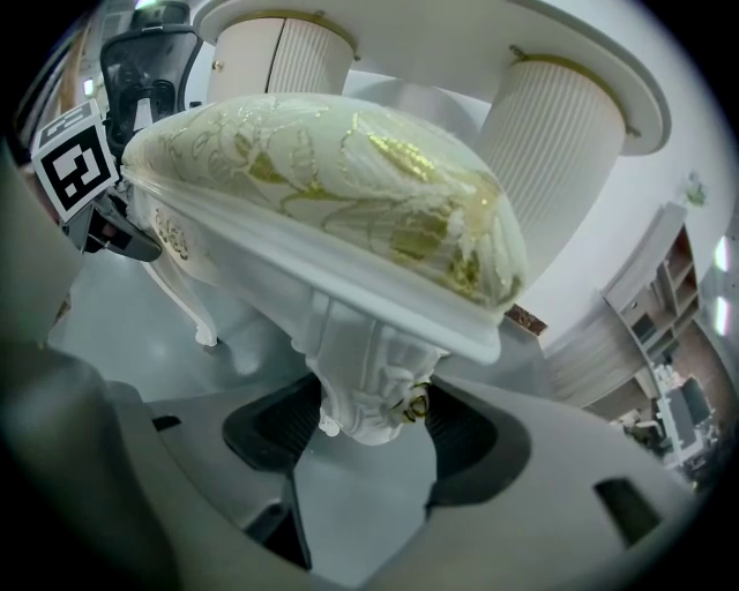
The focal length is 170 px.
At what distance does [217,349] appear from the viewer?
0.32 metres

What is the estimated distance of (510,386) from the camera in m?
0.48

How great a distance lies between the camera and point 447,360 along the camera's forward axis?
0.49m

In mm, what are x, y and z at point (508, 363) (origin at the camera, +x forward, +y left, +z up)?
(556, -543, -277)

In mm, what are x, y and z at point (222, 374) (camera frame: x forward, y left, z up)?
(298, 330, -182)

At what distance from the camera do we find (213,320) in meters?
0.30

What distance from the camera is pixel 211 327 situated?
296mm

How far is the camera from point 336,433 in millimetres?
272

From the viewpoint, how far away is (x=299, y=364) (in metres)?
0.37

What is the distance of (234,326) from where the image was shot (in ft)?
1.23

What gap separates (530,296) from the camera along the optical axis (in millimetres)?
662
